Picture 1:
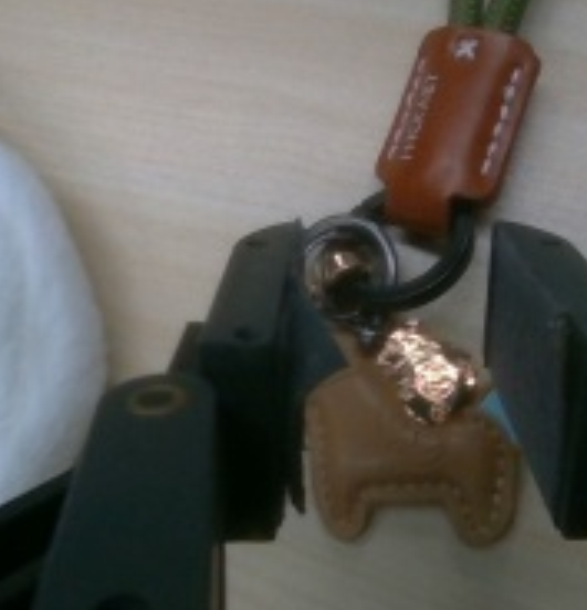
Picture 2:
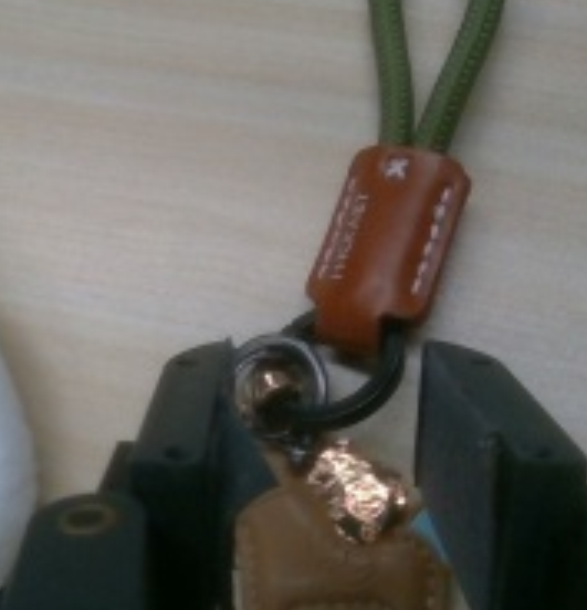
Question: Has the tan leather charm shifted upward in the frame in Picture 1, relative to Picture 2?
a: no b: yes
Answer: b

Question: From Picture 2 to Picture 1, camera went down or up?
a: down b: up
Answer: a

